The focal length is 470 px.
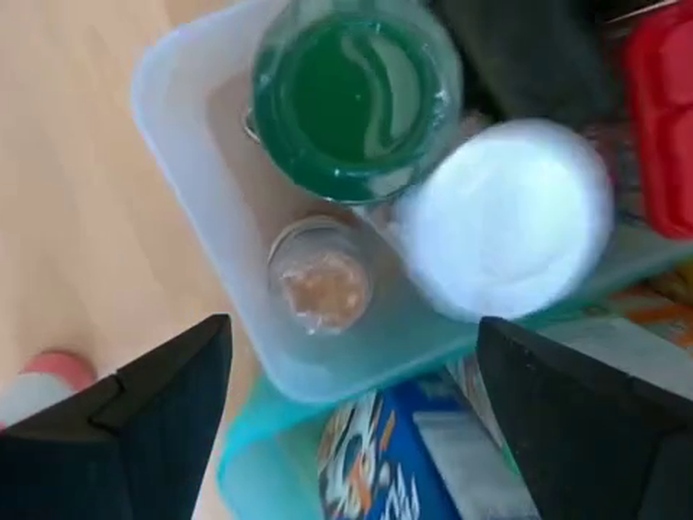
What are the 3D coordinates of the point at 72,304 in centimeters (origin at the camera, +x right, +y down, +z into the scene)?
(-12.7, 2.0, 20.9)

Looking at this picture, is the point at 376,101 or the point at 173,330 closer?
the point at 376,101

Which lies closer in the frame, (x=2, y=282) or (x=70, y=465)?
(x=70, y=465)

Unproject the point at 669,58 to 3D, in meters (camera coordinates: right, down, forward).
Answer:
(0.085, -0.053, 0.129)

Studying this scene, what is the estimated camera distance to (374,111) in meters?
0.098

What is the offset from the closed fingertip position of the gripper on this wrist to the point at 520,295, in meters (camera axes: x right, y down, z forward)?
(0.037, -0.009, 0.002)

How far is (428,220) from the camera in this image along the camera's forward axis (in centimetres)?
10.4

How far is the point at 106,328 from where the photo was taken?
0.214 m

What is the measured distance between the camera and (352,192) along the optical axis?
0.336 feet

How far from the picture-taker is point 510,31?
4.73 inches

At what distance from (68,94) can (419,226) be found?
16.5cm

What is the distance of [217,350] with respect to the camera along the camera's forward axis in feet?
0.298

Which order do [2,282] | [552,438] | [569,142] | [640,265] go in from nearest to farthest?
[552,438] → [569,142] → [640,265] → [2,282]

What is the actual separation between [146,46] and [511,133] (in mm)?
155

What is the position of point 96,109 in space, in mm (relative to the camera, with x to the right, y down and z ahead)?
(-105, -63, 188)

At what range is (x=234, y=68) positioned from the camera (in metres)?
0.191

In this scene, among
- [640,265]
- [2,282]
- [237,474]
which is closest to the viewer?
[640,265]

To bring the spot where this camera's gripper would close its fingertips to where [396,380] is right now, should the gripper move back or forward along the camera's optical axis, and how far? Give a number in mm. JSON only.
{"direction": "forward", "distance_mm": 54}

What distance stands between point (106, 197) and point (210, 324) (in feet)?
0.439

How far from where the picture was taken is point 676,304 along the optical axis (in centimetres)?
19.3

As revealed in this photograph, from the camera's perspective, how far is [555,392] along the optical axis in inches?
3.17

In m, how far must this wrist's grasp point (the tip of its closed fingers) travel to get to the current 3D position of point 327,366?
0.061

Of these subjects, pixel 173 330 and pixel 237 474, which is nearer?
pixel 237 474

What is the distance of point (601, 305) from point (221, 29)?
18.1cm

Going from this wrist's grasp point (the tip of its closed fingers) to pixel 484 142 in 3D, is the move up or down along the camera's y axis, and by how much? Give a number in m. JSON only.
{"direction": "up", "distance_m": 0.043}

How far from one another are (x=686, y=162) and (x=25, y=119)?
0.776 feet
